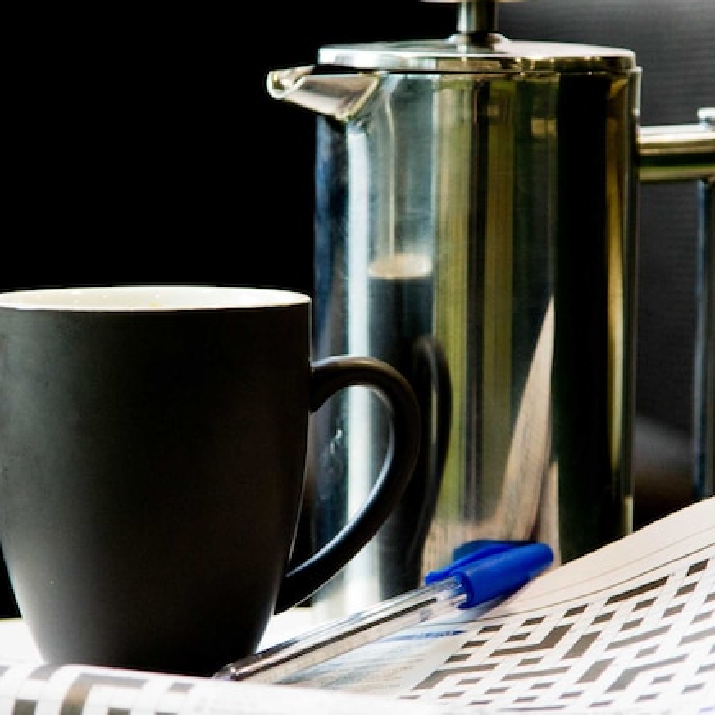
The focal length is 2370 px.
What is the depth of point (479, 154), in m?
0.721
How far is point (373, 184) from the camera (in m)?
0.737
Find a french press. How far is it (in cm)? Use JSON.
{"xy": [514, 282], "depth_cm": 72.5}
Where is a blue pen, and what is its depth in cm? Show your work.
Pixel: (404, 610)
Edges: (214, 676), (548, 548)
Apparent span = √((548 − 214)² + (676 − 548)²) = 358 px
Actual span ≈ 10.4 cm
Depth = focal length × actual span / apparent span = 2370 × 10.4 / 358 = 68.8 cm
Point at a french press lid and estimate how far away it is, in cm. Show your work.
Pixel: (479, 33)
Edges: (325, 46), (633, 53)
Apparent span = √((633 − 325)² + (53 − 46)²) = 308 px
Actual span ≈ 9.7 cm
Depth = focal length × actual span / apparent span = 2370 × 9.7 / 308 = 74.6 cm
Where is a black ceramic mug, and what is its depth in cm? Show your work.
Pixel: (164, 466)
Edges: (151, 666), (177, 289)
Apparent span = √((177 − 151)² + (666 − 289)²) = 378 px
Actual span ≈ 10.3 cm
Depth = focal length × actual span / apparent span = 2370 × 10.3 / 378 = 64.6 cm
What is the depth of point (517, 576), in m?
0.703
